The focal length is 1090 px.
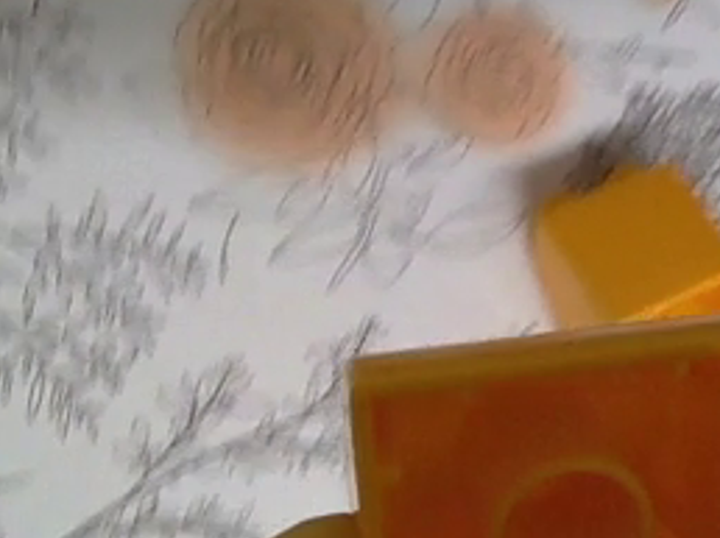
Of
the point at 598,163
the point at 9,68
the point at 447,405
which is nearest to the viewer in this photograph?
the point at 447,405

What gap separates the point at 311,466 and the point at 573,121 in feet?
0.28

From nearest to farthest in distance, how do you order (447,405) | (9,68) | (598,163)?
(447,405)
(9,68)
(598,163)

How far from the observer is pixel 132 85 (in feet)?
0.66

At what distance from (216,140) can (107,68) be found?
0.02 m

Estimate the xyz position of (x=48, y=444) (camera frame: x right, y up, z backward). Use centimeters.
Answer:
(-5.3, -3.0, -20.5)

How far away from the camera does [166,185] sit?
205mm

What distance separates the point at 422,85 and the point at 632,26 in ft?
0.15

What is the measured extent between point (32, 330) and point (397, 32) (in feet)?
0.28

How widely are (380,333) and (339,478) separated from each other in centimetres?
2.9

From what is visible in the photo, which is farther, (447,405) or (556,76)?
(556,76)

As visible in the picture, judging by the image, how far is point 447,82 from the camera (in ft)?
0.70

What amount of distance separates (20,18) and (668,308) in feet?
0.41

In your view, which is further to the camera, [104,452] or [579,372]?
[104,452]

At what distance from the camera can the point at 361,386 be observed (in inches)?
3.10

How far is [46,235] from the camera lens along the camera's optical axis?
201mm

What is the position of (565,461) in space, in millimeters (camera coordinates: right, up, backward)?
(15, -14, -81)

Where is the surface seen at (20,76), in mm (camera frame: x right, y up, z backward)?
(-58, 34, -198)

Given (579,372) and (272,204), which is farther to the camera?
(272,204)

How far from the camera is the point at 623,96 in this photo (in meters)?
0.22

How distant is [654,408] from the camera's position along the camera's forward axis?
0.08 m

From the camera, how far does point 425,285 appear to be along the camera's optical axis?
0.22 m

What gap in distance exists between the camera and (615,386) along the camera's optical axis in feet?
0.26
